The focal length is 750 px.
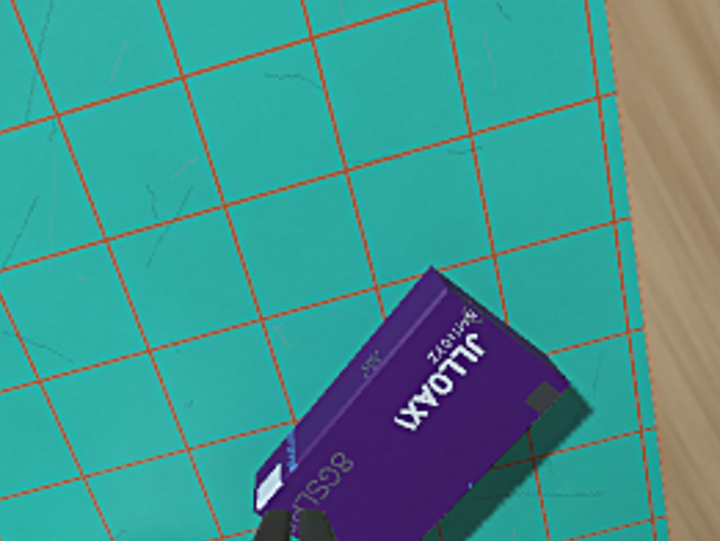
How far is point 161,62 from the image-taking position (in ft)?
0.573

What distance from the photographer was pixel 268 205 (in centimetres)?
18.6

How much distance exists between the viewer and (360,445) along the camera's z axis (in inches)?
7.24

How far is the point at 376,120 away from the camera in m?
0.183

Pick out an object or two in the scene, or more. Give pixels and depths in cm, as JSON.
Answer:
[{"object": "box", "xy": [409, 426], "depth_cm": 18.4}]

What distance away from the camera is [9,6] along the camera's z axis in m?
0.168

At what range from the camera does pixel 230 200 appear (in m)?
0.185

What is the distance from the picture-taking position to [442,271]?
0.641 ft

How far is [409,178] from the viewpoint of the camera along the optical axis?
7.40 inches
